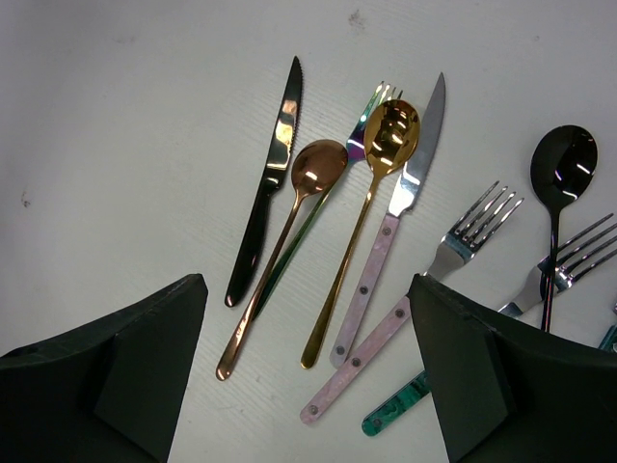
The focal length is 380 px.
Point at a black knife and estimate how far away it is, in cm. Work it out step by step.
Location: (280, 153)
Edges: (235, 304), (301, 74)
Apparent size = sqrt((301 - 235)**2 + (304 - 74)**2) = 239 px
Real size ~ 19.8 cm
Distance = focal length * real size / apparent size = 380 * 19.8 / 239 = 31.5 cm
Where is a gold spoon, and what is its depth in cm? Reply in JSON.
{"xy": [392, 125], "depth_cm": 27.2}
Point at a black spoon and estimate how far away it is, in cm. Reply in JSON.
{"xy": [564, 161], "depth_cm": 24.7}
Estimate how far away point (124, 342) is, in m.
0.086
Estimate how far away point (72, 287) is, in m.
0.339
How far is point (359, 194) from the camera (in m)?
0.293
